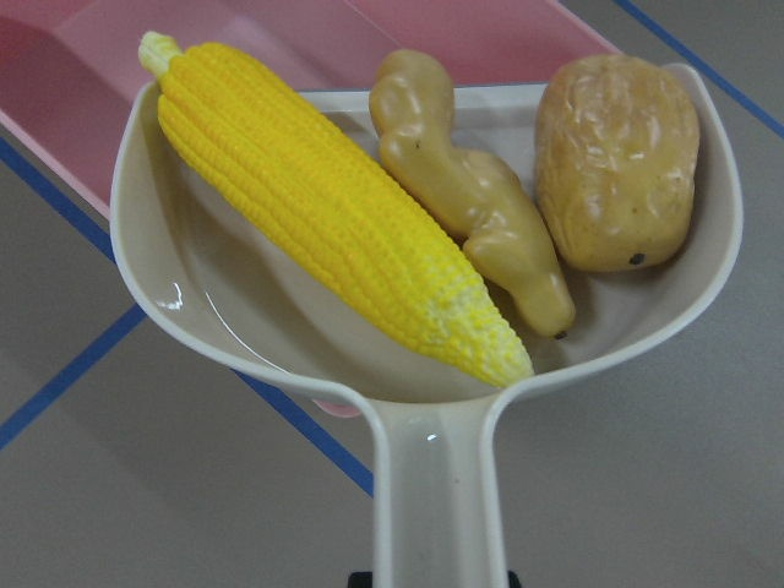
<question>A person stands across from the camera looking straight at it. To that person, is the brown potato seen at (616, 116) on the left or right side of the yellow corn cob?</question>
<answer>left</answer>
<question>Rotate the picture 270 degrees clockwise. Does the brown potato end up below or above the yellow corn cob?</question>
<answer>above</answer>
